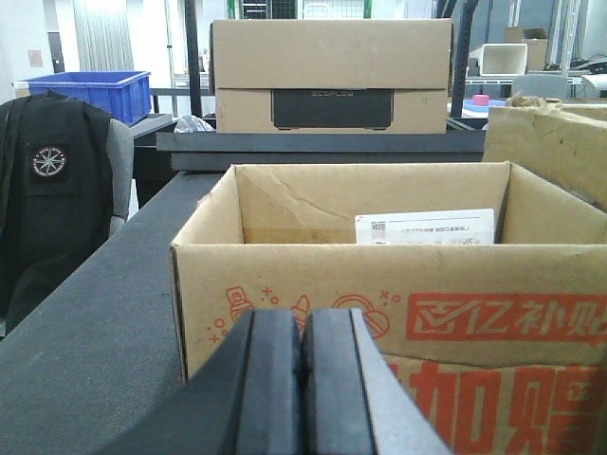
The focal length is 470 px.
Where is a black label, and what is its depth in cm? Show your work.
Position in the image: (332, 111)
Opposite edges: (272, 109), (392, 109)
Apparent size = 392 - 272 = 120 px
Actual size ~ 25.0 cm
Depth = focal length * actual size / apparent size = 470 * 25.0 / 120 = 97.9 cm
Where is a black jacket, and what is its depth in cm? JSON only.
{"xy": [53, 191], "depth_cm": 111.6}
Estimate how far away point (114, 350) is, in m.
0.393
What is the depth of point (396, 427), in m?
0.066
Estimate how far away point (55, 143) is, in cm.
110.5
